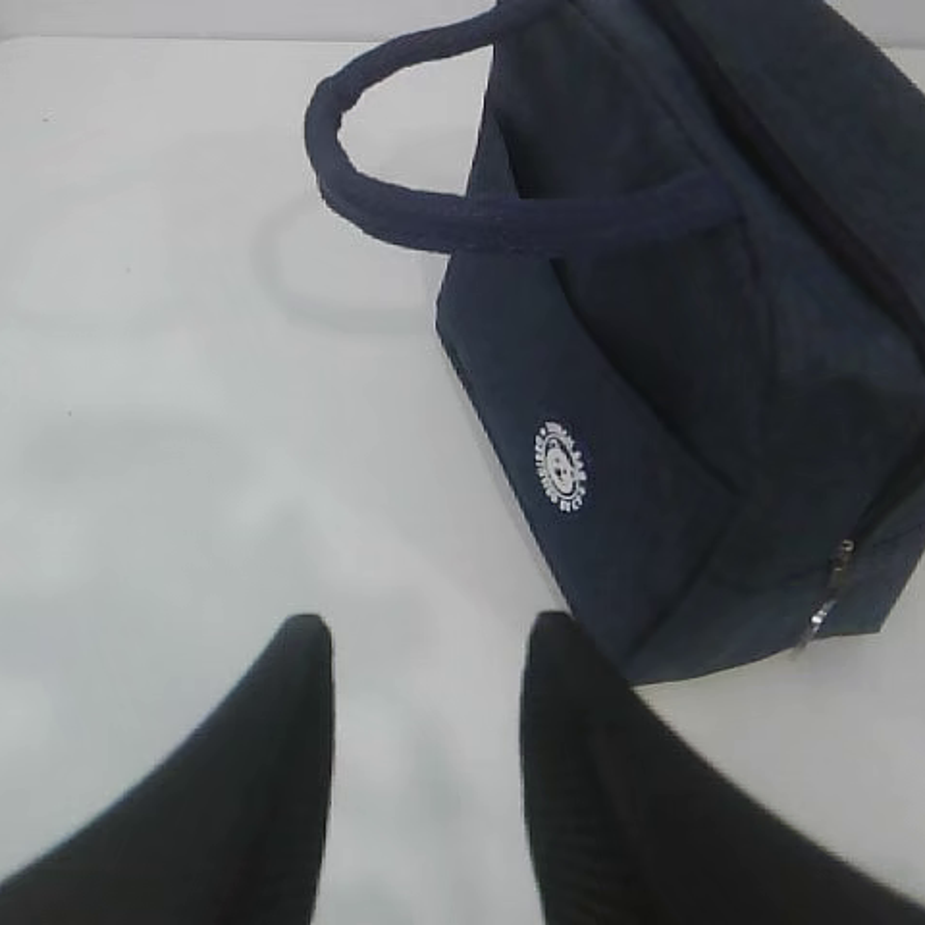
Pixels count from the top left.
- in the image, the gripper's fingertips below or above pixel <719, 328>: below
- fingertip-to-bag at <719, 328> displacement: 0.084 m to the right, 0.004 m up, 0.160 m forward
